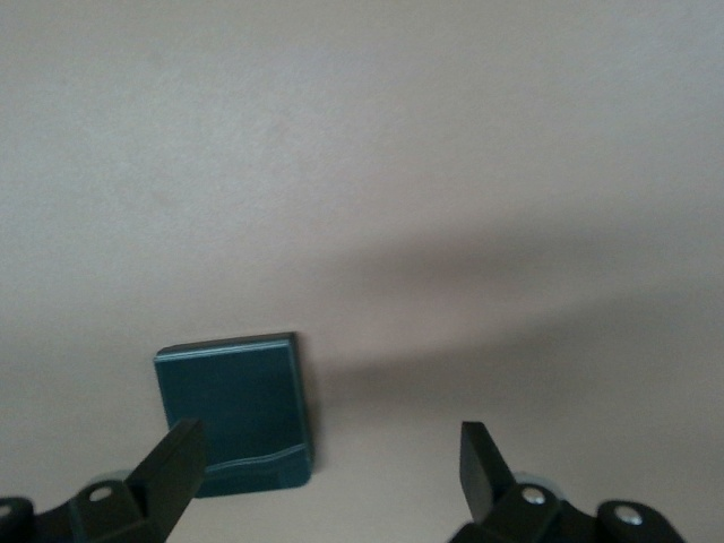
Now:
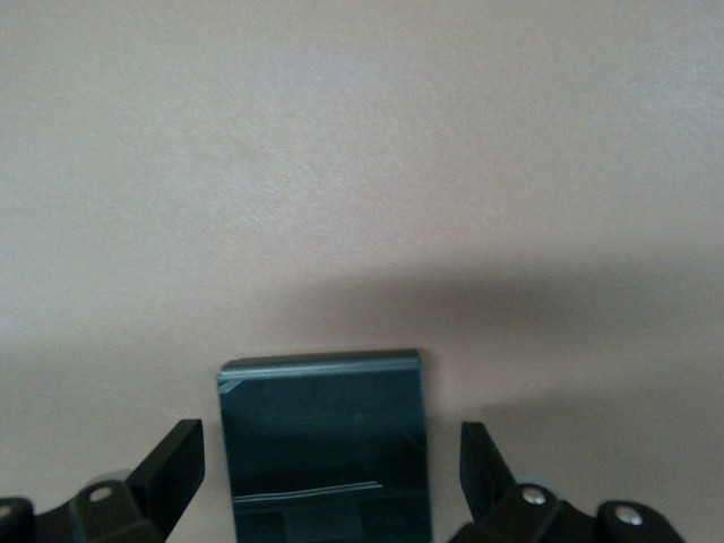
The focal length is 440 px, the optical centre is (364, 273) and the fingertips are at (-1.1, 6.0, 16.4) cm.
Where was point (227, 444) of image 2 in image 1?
[168, 415]
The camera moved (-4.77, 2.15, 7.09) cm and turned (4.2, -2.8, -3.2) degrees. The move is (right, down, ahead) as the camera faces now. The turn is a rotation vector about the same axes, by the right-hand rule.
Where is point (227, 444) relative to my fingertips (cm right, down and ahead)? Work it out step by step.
Match in image 1: (168, 415)
Lens distortion: too large to triangulate
Depth by eye ≈ 15.6 cm
Right of the camera = (x − centre x) × depth ÷ focal length = (227 − 364) × 15.6 ÷ 440 = -4.9 cm
Down from the camera = (y − centre y) × depth ÷ focal length = (444 − 273) × 15.6 ÷ 440 = 6.1 cm
Offset = (right, down, depth) − fingertips = (-4.9, 6.1, 15.6) − (-1.1, 6.0, 16.4) = (-3.8, 0.1, -0.8) cm
Between the fingers? maybe
